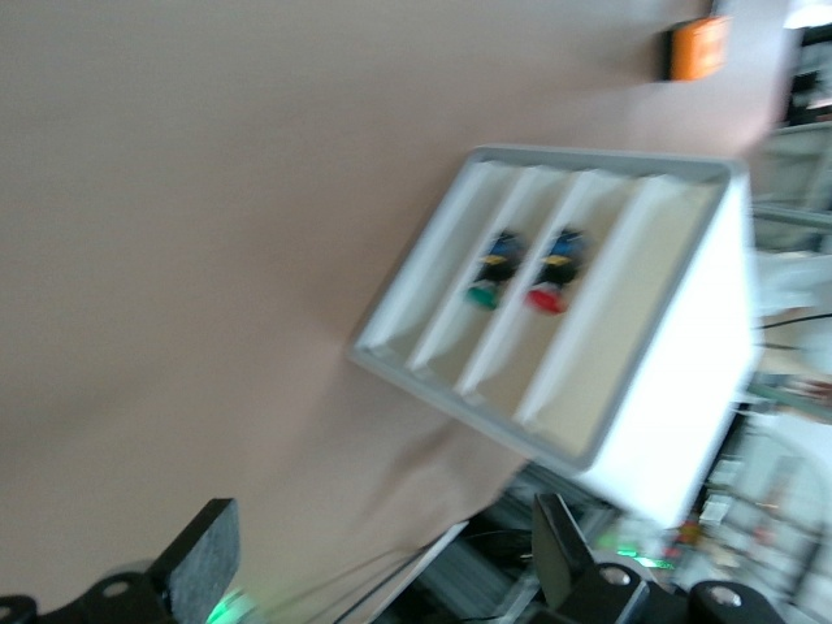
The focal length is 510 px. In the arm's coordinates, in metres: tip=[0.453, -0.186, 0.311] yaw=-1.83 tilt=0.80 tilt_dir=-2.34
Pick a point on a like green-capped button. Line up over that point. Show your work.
Like green-capped button: at (485, 295)
Going straight down, the gripper lands at: (121, 270)
Offset right in the picture ~ 0.287 m
Offset up in the picture ~ -0.072 m
Picture right, in the arm's axes = (cos(yaw), sin(yaw)) = (cos(-1.83), sin(-1.83)) = (-0.256, -0.967)
Picture up, in the arm's axes = (-sin(yaw), cos(yaw)) = (0.967, -0.256)
Move = offset right * picture right + offset up * picture up = 0.287 * (-0.256, -0.967) + (-0.072) * (0.967, -0.256) = (-0.143, -0.259) m
Target = tip + move = (0.453, -0.186) + (-0.143, -0.259) = (0.310, -0.445) m
Distance to move = sqrt((-0.143)**2 + (-0.259)**2) = 0.296 m
Lined up already (within 0.02 m)? 0.296 >= 0.02, so no
